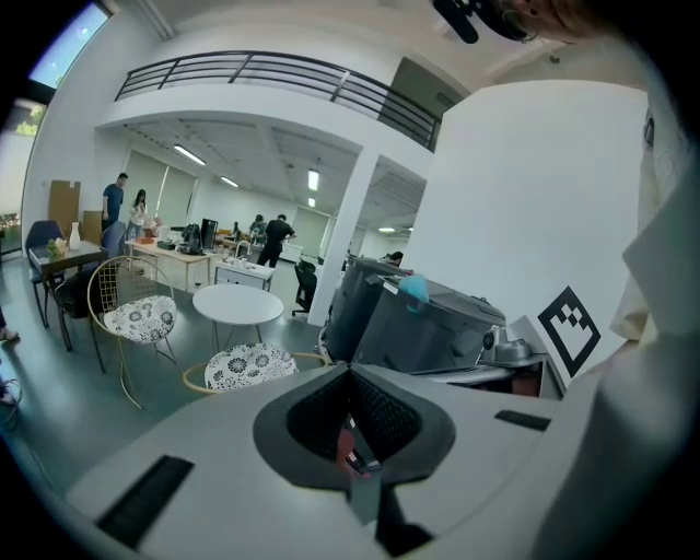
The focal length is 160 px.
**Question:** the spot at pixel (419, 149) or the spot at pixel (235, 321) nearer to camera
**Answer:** the spot at pixel (235, 321)

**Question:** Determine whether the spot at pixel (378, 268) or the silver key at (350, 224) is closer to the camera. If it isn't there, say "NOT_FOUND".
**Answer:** NOT_FOUND

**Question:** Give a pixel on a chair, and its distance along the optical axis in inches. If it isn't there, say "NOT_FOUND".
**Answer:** (248, 365), 26.4 inches

